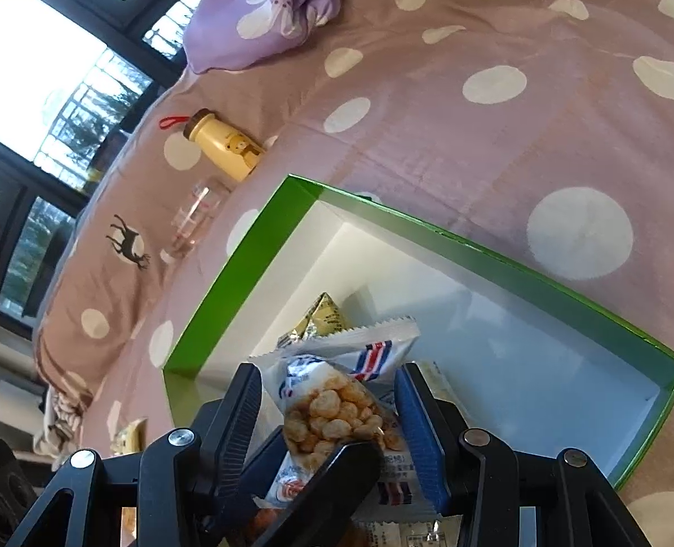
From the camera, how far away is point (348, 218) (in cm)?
28.0

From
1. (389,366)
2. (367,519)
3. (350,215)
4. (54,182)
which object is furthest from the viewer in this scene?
(54,182)

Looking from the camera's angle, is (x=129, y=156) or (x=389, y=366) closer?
(x=389, y=366)

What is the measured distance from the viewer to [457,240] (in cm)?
13.0

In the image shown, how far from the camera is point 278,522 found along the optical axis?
3.00 inches

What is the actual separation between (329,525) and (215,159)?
21.30 inches

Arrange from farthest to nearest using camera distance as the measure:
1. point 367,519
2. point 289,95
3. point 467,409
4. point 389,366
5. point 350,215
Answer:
point 289,95 > point 350,215 > point 467,409 > point 389,366 > point 367,519

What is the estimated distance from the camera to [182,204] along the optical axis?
1.790 feet

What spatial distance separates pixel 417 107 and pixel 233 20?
35.3 cm

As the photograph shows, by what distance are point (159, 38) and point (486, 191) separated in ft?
4.056

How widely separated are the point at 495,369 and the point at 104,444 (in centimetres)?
62.4

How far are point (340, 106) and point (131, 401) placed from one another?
0.525 m

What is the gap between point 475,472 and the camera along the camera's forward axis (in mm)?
67

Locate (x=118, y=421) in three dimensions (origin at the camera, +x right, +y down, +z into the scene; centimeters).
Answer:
(-35.3, 23.9, 44.4)

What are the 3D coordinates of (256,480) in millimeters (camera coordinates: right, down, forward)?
(-31, 80, 115)

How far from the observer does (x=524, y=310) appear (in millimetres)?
164

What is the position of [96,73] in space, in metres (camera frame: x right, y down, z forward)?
(-0.863, -0.737, 0.878)

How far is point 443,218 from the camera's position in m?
0.240

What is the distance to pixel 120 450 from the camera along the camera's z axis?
0.358 meters

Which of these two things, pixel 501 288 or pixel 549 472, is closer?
pixel 549 472

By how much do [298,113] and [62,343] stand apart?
0.682 m

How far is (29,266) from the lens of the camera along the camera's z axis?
999 mm

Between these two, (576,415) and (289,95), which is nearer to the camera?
(576,415)
